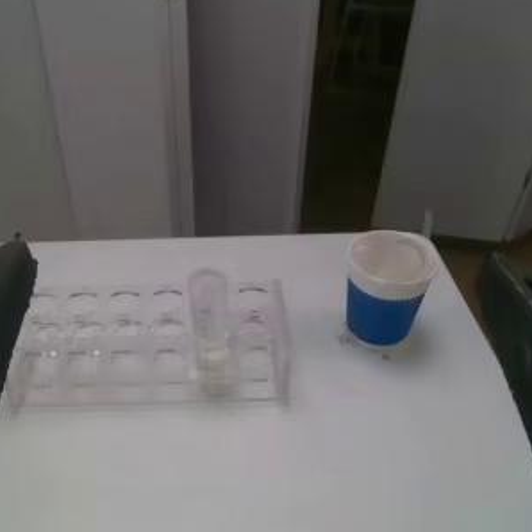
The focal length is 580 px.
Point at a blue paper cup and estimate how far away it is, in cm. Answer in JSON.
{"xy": [391, 270], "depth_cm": 51.3}
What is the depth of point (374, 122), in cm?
254.1
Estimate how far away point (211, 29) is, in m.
1.217
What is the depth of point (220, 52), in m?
1.241
